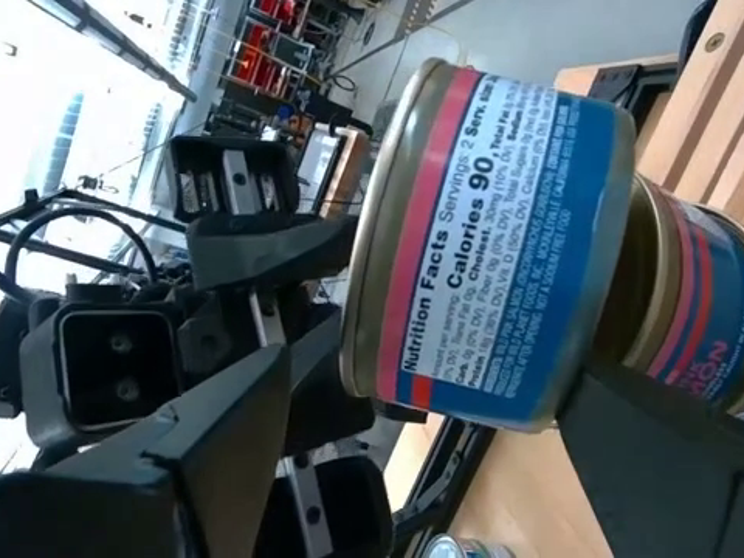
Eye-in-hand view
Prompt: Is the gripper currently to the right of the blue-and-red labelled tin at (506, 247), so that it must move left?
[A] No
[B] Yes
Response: [A] No

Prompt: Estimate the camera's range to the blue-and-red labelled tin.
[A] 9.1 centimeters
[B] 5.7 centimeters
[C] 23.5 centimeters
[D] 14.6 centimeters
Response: [A] 9.1 centimeters

